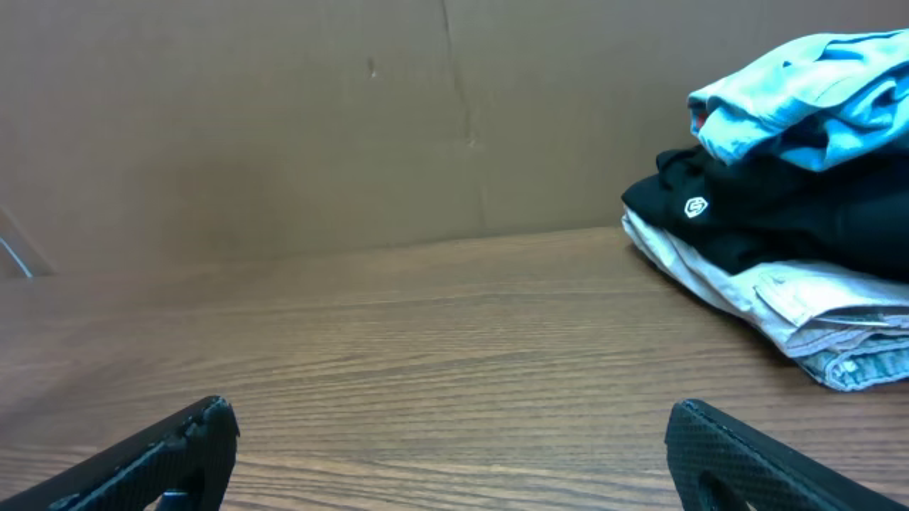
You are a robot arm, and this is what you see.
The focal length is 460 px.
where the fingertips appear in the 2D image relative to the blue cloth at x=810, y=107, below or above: below
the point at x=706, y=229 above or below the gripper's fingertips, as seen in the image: above
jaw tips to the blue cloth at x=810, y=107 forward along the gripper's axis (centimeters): 23
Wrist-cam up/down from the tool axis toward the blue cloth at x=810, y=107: up
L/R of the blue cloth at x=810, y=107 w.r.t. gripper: right
